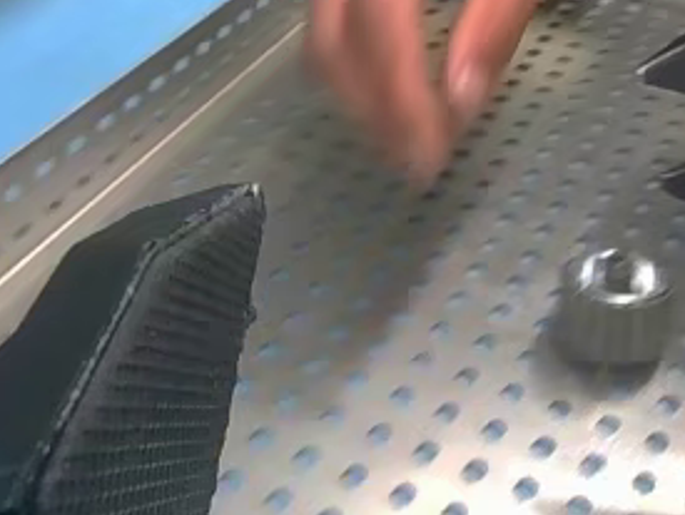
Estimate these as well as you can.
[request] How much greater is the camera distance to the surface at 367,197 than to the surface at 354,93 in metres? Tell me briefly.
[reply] About 0.074 m further away.
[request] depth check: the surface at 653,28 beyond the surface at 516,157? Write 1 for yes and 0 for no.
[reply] 1
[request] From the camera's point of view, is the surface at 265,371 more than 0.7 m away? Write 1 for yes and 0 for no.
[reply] 0
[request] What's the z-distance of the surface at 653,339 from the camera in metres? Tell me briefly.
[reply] Roughly 0.292 m.
